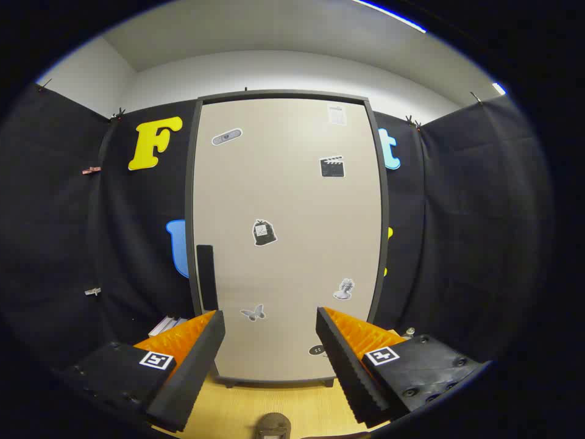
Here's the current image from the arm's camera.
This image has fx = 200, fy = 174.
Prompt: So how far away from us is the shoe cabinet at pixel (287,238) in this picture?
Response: Maybe 343 millimetres.

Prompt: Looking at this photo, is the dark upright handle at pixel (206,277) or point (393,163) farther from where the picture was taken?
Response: Point (393,163), it's more distant.

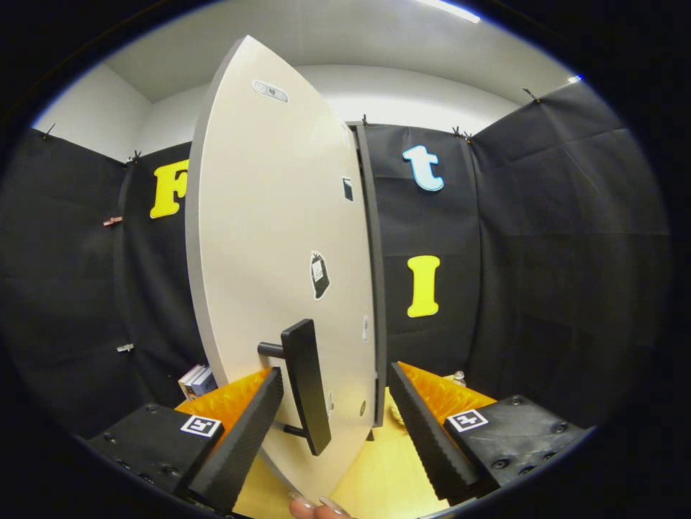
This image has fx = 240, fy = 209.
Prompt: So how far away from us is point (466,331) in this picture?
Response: Maybe 957 millimetres.

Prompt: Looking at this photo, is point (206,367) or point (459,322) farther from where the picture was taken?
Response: Point (459,322), it's more distant.

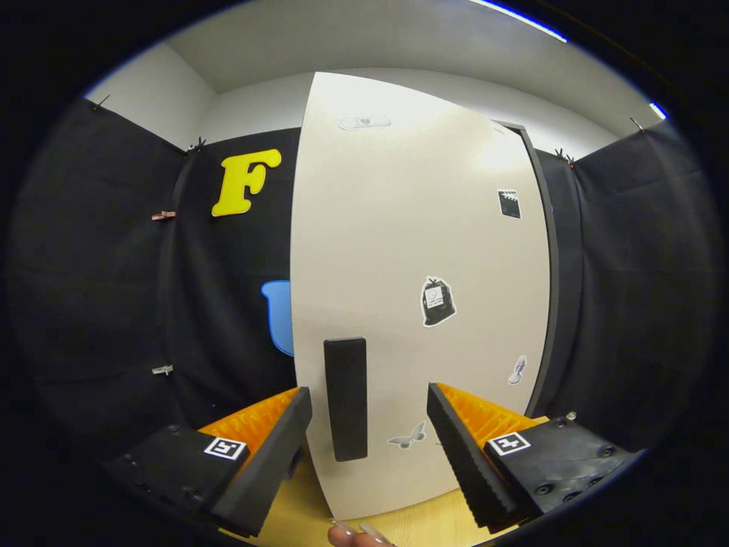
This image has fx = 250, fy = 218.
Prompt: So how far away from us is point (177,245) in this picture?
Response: Maybe 779 millimetres.

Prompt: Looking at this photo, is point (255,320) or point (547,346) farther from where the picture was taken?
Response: Point (255,320), it's more distant.

